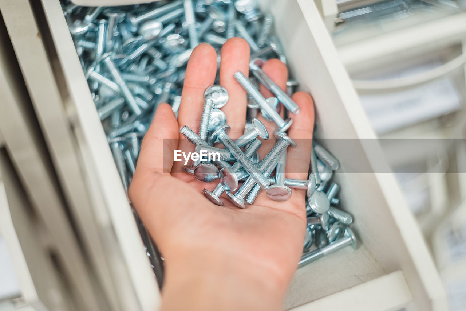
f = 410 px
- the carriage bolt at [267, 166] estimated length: 49 millimetres.
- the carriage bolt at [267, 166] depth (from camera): 246 millimetres.
